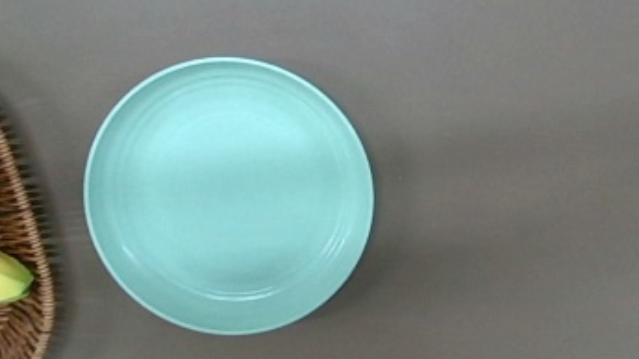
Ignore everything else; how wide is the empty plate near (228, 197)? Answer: 20 cm
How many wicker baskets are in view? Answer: One, partly visible
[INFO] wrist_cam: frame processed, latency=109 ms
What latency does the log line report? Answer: The log line reports a latency of 109 ms.
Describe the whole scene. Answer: A round, empty turquoise plate sits on a plain grey-brown surface. At the left edge, part of a brown woven basket is visible with something yellow-green in it. The right side of the surface is bare.
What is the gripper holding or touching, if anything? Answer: Nothing that can be seen
